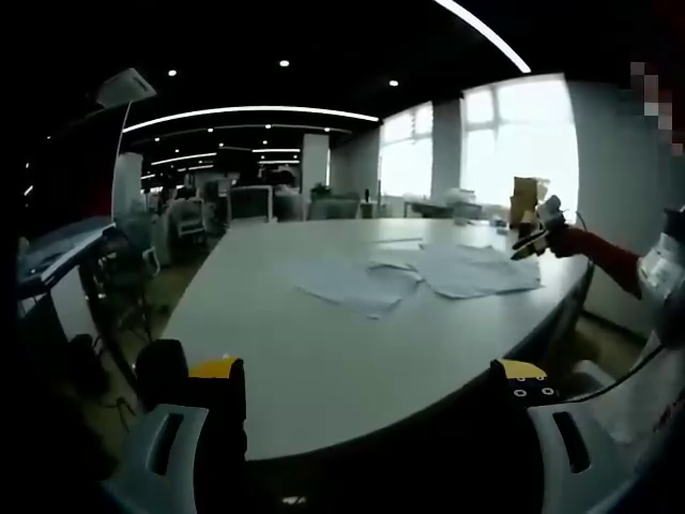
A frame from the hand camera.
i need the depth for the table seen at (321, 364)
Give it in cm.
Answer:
It's roughly 21cm from the lens.
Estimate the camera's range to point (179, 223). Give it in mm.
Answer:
It's about 2513mm away.
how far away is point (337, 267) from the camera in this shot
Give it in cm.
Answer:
Around 49cm.
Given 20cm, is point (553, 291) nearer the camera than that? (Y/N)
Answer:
N
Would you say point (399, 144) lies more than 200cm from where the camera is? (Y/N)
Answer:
Y
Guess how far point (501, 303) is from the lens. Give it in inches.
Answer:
Close to 13in.
